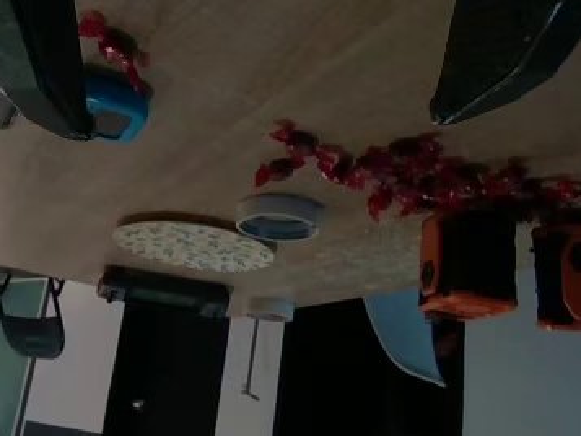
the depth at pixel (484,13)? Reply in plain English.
Pixel (484,13) sits about 3.6 inches away.
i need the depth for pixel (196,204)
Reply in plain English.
The camera is 24.6 inches from pixel (196,204).
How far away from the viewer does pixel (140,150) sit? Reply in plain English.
The depth is 20.0 inches.
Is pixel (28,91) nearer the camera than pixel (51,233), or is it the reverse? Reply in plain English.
Pixel (28,91) sits closer.
